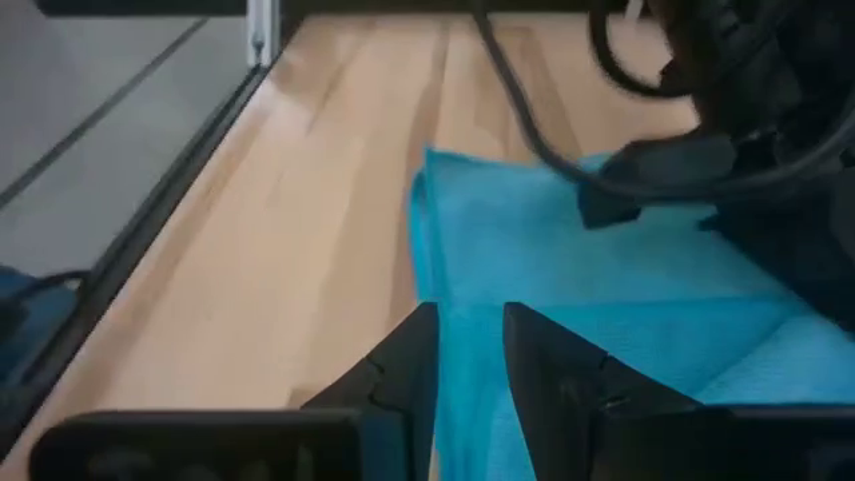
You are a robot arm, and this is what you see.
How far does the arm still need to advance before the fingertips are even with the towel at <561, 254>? about 9.3 cm
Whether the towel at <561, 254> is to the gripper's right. yes
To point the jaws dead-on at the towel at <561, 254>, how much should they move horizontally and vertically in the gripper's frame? 5.2 cm right and 2.1 cm down
